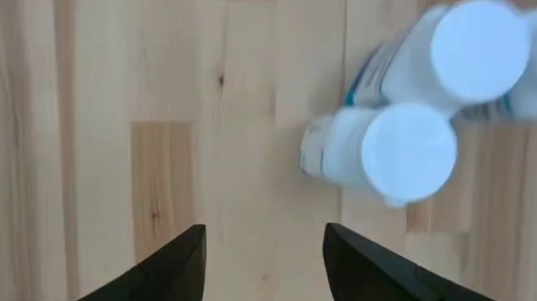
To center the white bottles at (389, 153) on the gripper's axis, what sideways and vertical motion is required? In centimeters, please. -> 4.7 centimeters to the right / 2.2 centimeters up
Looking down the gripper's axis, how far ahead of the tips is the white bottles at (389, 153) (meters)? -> about 0.025 meters
